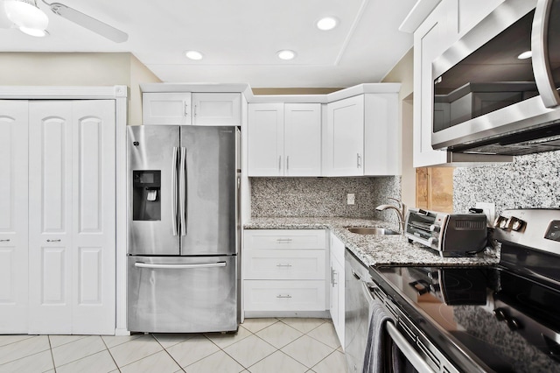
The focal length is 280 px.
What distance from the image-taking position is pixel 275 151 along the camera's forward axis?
2.92 m

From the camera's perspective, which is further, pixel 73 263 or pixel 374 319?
pixel 73 263

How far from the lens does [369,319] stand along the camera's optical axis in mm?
1145

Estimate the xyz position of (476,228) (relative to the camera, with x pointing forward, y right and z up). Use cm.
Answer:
(139, 99, -21)

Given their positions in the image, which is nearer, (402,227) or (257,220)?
(402,227)

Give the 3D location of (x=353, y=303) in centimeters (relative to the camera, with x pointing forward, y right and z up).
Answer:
(162, 43, -69)

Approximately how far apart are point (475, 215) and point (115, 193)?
102 inches

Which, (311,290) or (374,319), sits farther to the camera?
(311,290)

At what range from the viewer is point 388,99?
8.63 ft

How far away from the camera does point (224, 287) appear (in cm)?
234

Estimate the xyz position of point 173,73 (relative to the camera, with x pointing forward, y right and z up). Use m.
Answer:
(2.82, -1.08, 1.15)

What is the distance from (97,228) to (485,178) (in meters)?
2.84

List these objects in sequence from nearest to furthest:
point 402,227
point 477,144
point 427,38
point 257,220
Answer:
point 477,144, point 427,38, point 402,227, point 257,220

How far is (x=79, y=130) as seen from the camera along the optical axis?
2334 mm

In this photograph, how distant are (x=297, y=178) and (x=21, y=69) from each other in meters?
2.71

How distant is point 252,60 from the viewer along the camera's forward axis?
2.53 metres

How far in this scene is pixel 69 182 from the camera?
233 centimetres

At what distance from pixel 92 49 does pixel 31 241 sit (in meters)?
1.70

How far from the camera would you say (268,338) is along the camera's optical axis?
2.29 metres

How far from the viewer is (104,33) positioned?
172cm

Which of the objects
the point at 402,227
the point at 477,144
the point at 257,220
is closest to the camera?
the point at 477,144

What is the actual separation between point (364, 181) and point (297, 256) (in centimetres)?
122

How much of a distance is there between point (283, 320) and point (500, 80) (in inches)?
95.7
